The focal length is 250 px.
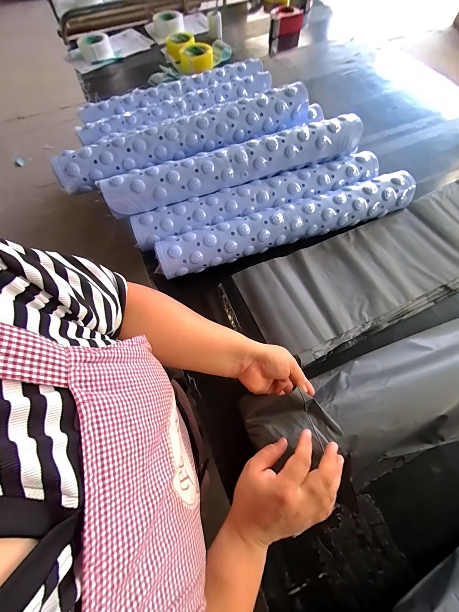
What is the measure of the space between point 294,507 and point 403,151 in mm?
954

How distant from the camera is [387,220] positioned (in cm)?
61.2

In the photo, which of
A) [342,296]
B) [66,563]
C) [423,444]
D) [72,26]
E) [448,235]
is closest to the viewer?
[66,563]

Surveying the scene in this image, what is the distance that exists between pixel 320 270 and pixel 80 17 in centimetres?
152.2

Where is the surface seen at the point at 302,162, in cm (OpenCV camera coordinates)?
(17.2, -34.0, 58.9)

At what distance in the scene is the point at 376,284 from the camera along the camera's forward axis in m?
0.53

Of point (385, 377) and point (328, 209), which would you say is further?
point (328, 209)

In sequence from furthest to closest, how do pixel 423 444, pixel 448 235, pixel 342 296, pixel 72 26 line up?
pixel 72 26 > pixel 448 235 > pixel 342 296 > pixel 423 444

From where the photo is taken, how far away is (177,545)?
226 mm

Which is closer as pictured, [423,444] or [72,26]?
[423,444]

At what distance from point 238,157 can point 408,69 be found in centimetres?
112.2

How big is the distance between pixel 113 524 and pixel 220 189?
587mm

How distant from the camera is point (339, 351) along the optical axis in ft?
1.59

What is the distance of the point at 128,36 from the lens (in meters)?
1.07

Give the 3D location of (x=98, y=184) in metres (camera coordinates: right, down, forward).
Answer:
(-0.275, -0.255, 0.524)

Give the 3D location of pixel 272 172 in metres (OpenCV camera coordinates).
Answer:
(0.103, -0.316, 0.589)

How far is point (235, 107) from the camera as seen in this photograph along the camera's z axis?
578mm

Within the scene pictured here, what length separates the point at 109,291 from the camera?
31.4cm

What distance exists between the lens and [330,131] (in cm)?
57.0

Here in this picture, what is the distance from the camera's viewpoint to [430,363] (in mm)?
423

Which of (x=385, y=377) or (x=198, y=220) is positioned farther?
(x=198, y=220)

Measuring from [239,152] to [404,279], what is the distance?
18.01 inches

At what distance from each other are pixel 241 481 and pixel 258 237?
43.6cm
